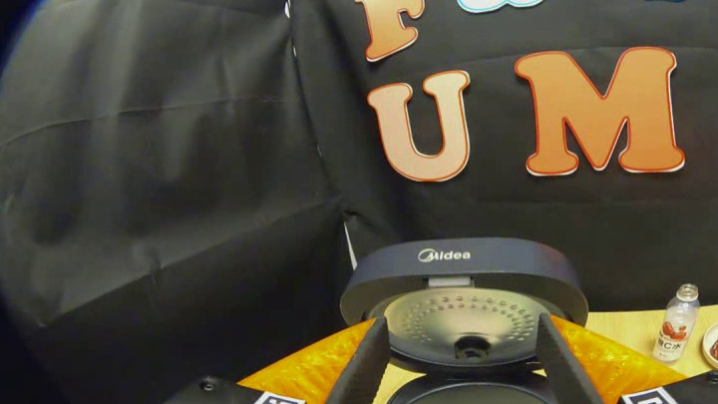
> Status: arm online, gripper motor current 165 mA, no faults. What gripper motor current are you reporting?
165 mA
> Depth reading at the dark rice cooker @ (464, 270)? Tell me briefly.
The dark rice cooker @ (464, 270) sits 19 centimetres from the camera.
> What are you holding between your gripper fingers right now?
I'm not holding anything; my gripper fingers are apart with nothing gripped between them.
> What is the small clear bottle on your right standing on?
The bottle is standing on a light wood-coloured table.
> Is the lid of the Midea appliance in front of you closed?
No, its lid is open.
